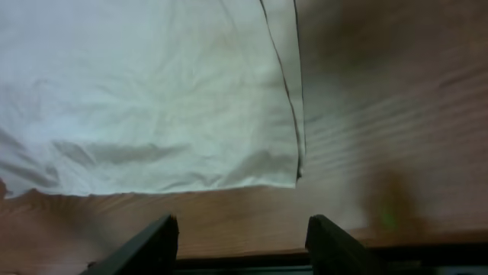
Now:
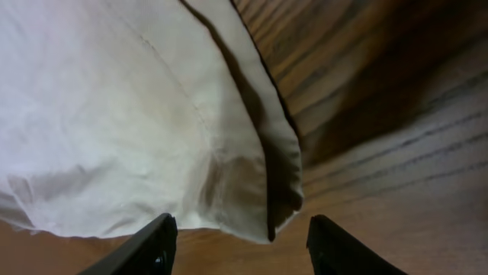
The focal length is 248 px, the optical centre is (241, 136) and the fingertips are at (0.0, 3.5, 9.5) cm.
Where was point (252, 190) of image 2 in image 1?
[289, 167]
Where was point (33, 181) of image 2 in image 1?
[92, 148]
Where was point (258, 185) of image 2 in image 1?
[293, 165]
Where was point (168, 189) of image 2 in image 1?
[222, 166]
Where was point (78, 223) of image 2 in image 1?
[142, 181]
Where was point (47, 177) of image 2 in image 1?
[111, 148]
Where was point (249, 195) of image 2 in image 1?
[288, 169]
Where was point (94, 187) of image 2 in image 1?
[166, 159]
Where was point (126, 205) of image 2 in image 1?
[184, 173]
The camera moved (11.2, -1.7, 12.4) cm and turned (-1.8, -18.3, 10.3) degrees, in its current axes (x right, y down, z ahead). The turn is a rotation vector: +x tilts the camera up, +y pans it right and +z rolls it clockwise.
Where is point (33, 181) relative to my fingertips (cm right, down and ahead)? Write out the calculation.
Same point in image 1: (92, 148)
Lens distortion: small
Without the rotation = (92, 148) rotated by (1.8, 18.3, -10.3) degrees = (188, 156)
Parallax in x = 188 - 33 = 155 px
Pixels from centre = 188 - 241 = -53 px
Depth = (focal length · move right - pixels from centre · move ahead) / parallax = (248 · 11.2 - (-53) · 12.4) / 155 = (2777.6 - (-657.2)) / 155 = 3434.8 / 155 = 22.2 cm
Right of the camera ≈ -18.8 cm
Down from the camera ≈ 4.1 cm
Offset = (right, down, depth) - fingertips = (-18.8, 4.1, 22.2) - (0.0, 3.5, 9.5) = (-18.8, 0.6, 12.7) cm
If I closed now, would that point be between the fingertips? no
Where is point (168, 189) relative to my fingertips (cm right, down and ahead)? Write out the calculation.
Same point in image 1: (222, 166)
Lens distortion: small
Without the rotation = (222, 166) rotated by (1.8, 18.3, -10.3) degrees = (307, 155)
Parallax in x = 307 - 168 = 139 px
Pixels from centre = 307 - 241 = 66 px
Depth = (focal length · move right - pixels from centre · move ahead) / parallax = (248 · 11.2 - 66 · 12.4) / 139 = (2777.6 - 818.4) / 139 = 1959.2 / 139 = 14.1 cm
Right of the camera = (x - centre x) · depth / focal length = (168 - 241) · 14.1 / 248 = -4.2 cm
Down from the camera = (y - centre y) · depth / focal length = (189 - 136) · 14.1 / 248 = 3.0 cm
Offset = (right, down, depth) - fingertips = (-4.2, 3.0, 14.1) - (0.0, 3.5, 9.5) = (-4.2, -0.5, 4.6) cm
If I closed now, would that point be between the fingertips? no
